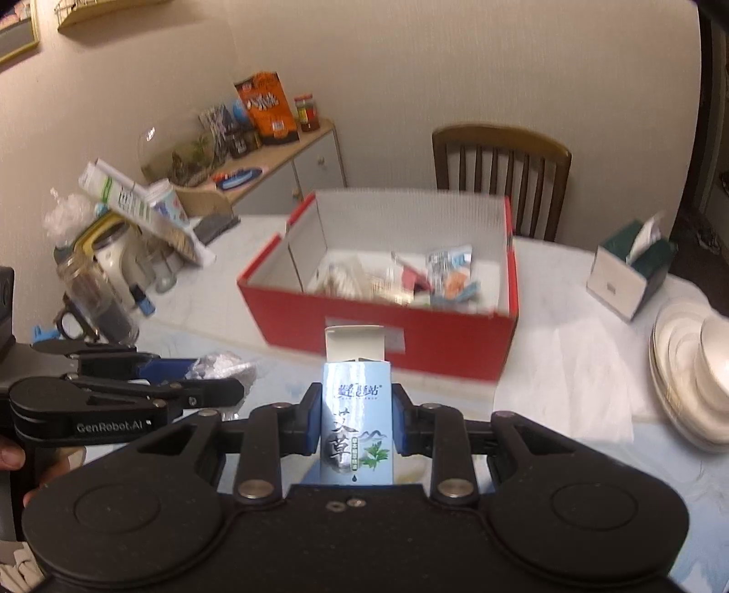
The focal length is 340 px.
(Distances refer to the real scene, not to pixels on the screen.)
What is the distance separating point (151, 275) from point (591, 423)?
0.690 meters

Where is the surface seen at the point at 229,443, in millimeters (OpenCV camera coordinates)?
(-36, 37, 86)

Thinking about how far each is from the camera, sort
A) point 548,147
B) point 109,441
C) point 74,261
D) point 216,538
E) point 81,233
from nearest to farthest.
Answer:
point 216,538 < point 109,441 < point 74,261 < point 81,233 < point 548,147

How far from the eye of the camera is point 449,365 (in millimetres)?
330

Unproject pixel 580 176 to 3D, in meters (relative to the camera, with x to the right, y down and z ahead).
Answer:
(0.741, -0.447, 0.883)

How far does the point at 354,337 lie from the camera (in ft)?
0.518

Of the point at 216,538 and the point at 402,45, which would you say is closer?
the point at 216,538

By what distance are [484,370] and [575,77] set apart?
976mm

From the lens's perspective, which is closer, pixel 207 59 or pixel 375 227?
pixel 375 227

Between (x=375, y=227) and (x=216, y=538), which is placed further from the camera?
(x=375, y=227)

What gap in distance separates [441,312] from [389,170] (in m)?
1.035

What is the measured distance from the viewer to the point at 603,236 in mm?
980

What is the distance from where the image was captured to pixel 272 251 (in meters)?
0.398

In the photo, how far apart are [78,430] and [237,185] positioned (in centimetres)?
80.3

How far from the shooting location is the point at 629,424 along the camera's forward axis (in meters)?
0.259

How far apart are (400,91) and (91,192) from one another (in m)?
0.942

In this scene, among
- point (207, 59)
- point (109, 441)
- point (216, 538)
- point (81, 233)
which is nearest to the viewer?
point (216, 538)

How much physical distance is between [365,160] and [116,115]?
0.875 m

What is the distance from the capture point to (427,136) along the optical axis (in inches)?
40.22

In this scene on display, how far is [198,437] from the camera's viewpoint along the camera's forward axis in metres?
0.074

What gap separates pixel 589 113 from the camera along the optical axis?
72.4 centimetres

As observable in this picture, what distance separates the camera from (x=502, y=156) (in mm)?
957

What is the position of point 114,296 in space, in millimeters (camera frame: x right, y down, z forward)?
(-393, -25, 449)
